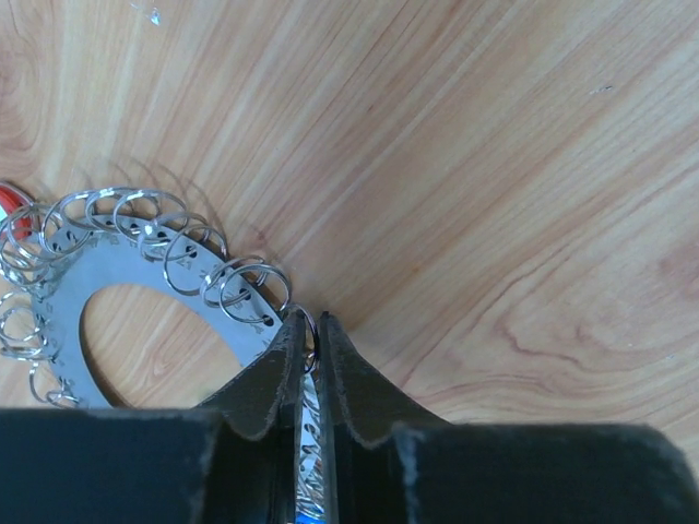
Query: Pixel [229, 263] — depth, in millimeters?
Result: 151
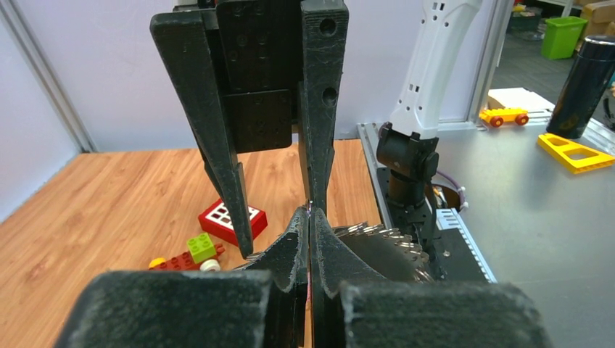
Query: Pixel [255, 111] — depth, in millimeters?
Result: 186
